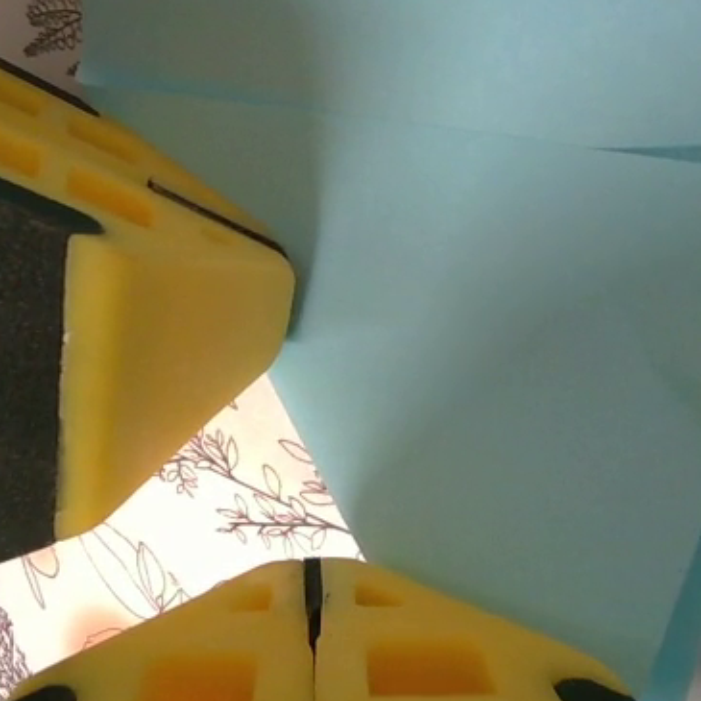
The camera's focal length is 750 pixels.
Please report the distance between the fingertips and the cyan-blue paper located at <471, 70>. (Unit: cm)
Answer: 6.6 cm in a straight line.
